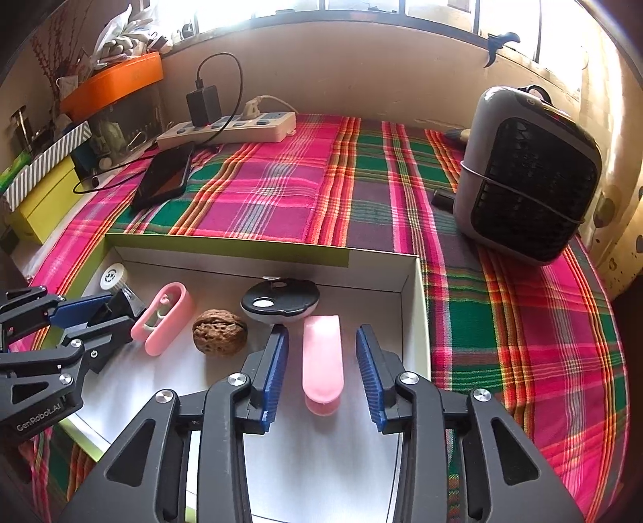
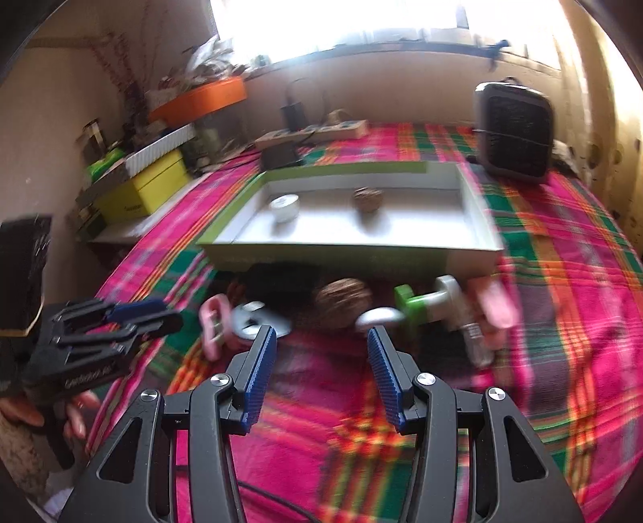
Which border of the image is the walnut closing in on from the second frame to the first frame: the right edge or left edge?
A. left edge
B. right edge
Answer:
A
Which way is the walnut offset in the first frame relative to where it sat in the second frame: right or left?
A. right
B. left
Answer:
B
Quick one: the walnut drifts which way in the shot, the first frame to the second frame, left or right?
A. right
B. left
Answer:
A
